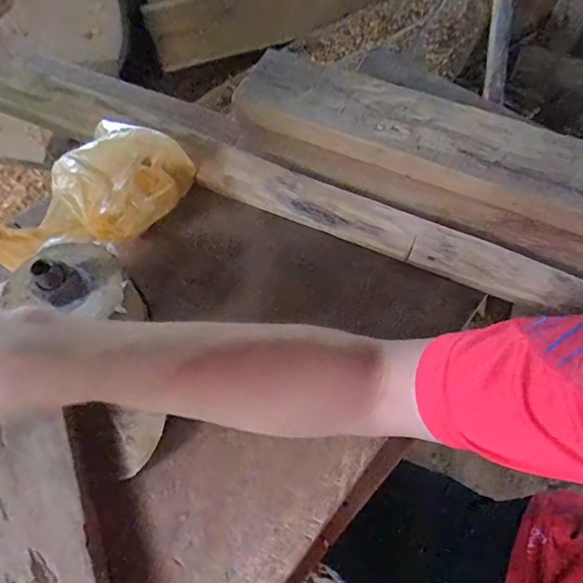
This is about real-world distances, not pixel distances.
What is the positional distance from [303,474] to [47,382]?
0.745 feet

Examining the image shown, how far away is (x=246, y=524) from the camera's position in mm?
365

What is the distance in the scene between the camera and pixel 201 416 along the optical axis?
29.6cm

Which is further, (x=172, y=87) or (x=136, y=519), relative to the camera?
(x=172, y=87)

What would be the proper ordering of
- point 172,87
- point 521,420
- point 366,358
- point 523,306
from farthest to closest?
1. point 172,87
2. point 523,306
3. point 366,358
4. point 521,420

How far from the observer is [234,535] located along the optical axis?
36.2 cm

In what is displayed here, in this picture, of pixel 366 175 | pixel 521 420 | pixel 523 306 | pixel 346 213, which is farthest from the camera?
pixel 366 175

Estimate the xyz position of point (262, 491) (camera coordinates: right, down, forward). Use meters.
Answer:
(-0.024, 0.164, 0.376)

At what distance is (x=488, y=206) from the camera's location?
0.498m

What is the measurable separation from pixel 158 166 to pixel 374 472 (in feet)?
1.294

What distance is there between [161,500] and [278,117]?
1.417 ft

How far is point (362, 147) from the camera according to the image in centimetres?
53.3

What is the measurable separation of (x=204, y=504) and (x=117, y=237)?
275 millimetres

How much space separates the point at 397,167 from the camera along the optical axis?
0.529 meters

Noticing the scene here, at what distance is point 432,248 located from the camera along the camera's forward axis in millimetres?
467

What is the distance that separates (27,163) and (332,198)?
1.250m

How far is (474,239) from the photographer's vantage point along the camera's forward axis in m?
0.462

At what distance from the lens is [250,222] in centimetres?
53.1

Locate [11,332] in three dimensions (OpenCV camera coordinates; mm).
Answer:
(-136, 20, 229)

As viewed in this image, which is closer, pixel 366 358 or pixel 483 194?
pixel 366 358

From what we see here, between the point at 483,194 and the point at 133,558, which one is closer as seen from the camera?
the point at 133,558

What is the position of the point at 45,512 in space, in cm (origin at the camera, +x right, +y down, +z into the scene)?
(-18.4, 16.6, 34.9)

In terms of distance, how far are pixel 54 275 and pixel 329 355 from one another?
23.3 centimetres
